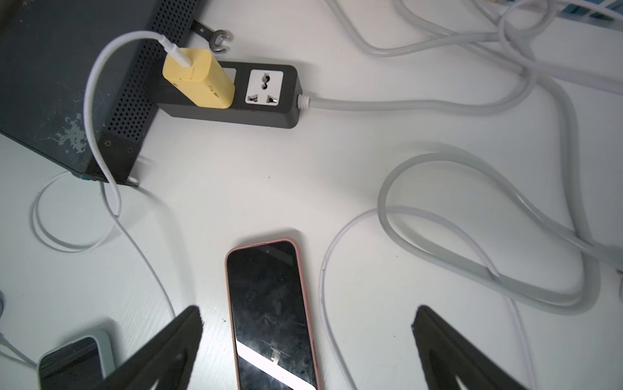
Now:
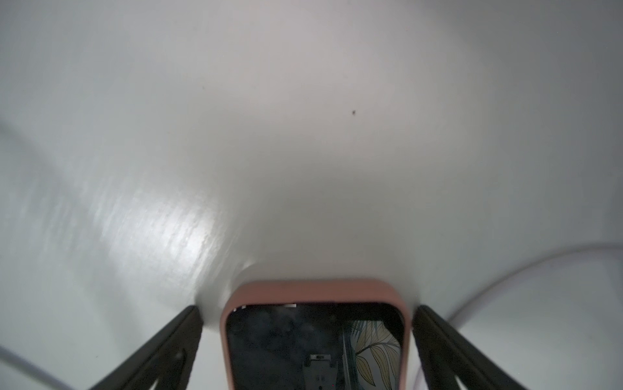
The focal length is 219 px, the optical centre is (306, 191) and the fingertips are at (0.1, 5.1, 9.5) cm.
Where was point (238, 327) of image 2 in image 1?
[231, 261]
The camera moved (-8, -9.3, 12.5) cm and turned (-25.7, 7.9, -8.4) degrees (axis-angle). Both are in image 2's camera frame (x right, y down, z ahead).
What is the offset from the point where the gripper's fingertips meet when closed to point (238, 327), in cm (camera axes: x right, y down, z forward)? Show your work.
In image 1: (231, 261)
Lens distortion: small
Corrected for the turn = (231, 261) rotated by (25.7, -7.9, 8.4) degrees = (195, 147)
Disparity in y = 147 - 327 = -180 px
Pixels from centre = 147 - 191 = -44 px
Depth = (focal length * move down - pixels from centre * move ahead) / disparity = (219 * (-9.3) - (-44) * 12.5) / (-180) = (-2036.7 - (-550)) / (-180) = -1486.7 / (-180) = 8.3 cm
Right of the camera ~ -2.6 cm
Down from the camera ~ 4.8 cm
Offset = (right, down, depth) - fingertips = (-2.6, 4.8, 8.3) - (0.1, 5.1, 9.5) = (-2.7, -0.3, -1.2) cm
Would the fingertips close on that exact spot? maybe
